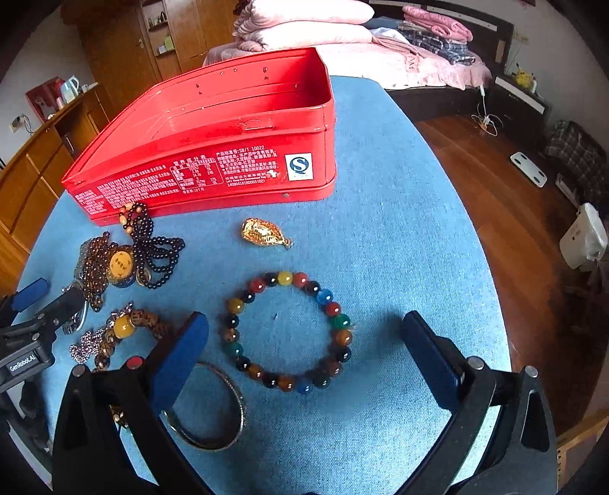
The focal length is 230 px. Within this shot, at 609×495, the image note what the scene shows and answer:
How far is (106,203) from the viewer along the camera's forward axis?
142 millimetres

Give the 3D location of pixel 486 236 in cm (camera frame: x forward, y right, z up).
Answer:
(70.2, 69.7, 5.1)

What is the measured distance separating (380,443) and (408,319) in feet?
0.205

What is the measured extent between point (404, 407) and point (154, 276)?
16.3cm

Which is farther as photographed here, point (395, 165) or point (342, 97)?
point (342, 97)

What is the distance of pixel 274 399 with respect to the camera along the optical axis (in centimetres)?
9.2

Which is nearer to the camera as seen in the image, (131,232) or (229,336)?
(229,336)

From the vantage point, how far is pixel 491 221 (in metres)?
0.735

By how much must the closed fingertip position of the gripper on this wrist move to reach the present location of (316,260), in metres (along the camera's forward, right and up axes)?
(0.001, 0.005, 0.030)

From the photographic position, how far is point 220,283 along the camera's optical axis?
0.416 feet

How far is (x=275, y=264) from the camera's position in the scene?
0.131 metres

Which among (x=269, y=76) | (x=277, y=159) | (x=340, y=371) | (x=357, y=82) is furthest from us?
(x=357, y=82)

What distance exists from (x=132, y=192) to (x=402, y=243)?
7.56 inches

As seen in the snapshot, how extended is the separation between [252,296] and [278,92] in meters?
0.284

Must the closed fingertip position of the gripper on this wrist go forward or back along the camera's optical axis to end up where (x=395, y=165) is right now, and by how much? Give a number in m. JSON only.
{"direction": "forward", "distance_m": 0.044}

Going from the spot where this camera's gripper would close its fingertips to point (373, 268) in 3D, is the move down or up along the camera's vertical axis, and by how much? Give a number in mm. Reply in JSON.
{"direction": "up", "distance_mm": 26}

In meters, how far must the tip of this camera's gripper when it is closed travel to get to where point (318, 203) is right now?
0.072

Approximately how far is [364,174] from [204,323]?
0.146 metres

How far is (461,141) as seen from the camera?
1054mm

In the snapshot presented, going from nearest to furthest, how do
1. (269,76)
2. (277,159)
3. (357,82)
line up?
(277,159) < (269,76) < (357,82)

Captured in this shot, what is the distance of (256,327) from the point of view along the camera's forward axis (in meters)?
0.112

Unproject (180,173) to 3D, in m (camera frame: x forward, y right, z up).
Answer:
(0.128, -0.079, 0.048)

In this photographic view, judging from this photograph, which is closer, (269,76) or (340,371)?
(340,371)

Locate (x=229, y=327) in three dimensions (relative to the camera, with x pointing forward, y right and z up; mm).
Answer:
(110, -38, -39)

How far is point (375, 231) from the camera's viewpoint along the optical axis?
13.8cm

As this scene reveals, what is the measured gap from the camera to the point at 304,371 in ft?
0.324
